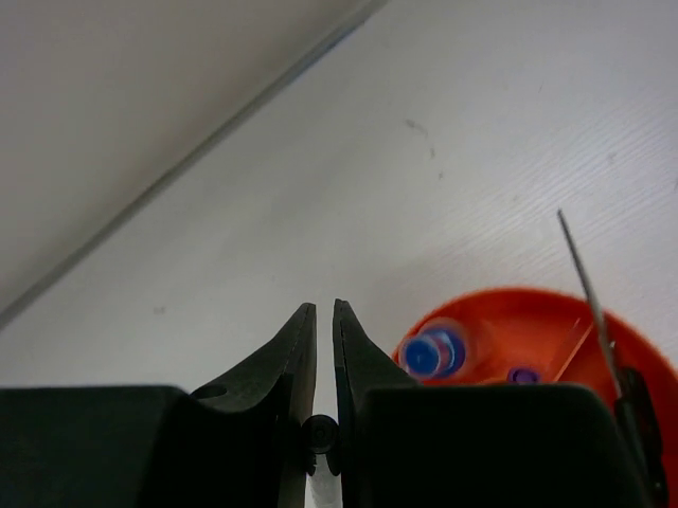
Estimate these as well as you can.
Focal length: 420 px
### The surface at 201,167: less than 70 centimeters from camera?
yes

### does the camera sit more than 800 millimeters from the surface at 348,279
no

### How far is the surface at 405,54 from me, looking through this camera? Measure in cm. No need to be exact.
The camera is 37 centimeters from the surface at 405,54.

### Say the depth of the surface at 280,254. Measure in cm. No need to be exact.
About 39 centimeters.

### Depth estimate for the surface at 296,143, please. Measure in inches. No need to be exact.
16 inches, roughly.

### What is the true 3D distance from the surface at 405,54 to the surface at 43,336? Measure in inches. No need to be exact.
The distance is about 21 inches.

